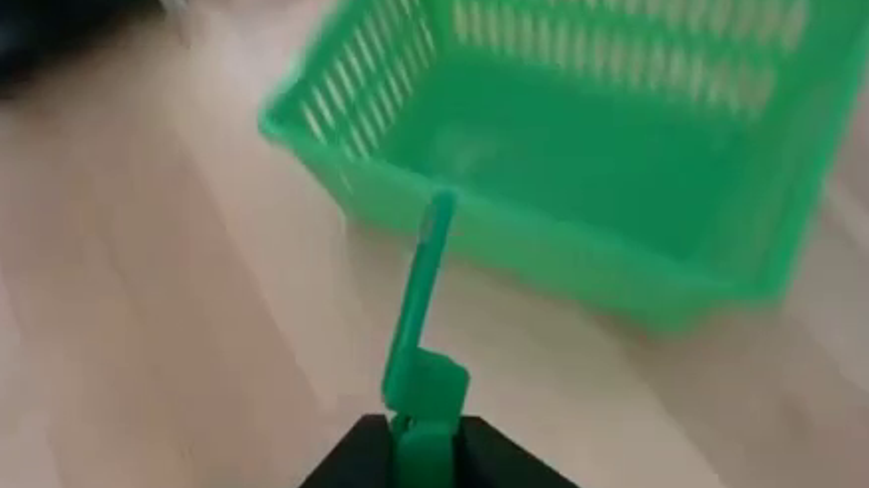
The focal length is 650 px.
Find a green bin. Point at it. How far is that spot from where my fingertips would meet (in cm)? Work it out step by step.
Where the fingertips would meet: pixel (430, 450), depth ≈ 10.9 cm
Green bin: pixel (621, 110), depth ≈ 24.0 cm
Forward = object depth - fingertip depth = 24.0 - 10.9 = 13.1 cm
Right of the fingertips ≈ 8.5 cm
Down from the fingertips ≈ -10.5 cm
Straight-line distance = √(forward² + right² + down²) = √(13.1² + 8.5² + (-10.5)²) = 18.8 cm
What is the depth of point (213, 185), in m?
0.268
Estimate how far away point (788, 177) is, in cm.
17.6
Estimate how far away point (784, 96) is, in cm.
20.7
